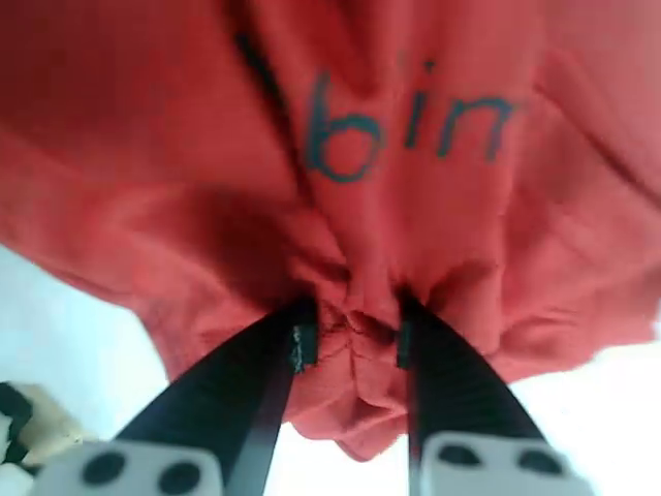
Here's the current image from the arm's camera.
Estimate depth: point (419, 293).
131 millimeters, roughly.

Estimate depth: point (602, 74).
99 millimeters, roughly.

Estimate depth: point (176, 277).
132 millimeters, roughly.

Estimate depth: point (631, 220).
113 millimeters, roughly.

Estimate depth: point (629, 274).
121 millimeters, roughly.

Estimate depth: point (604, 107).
102 millimeters, roughly.

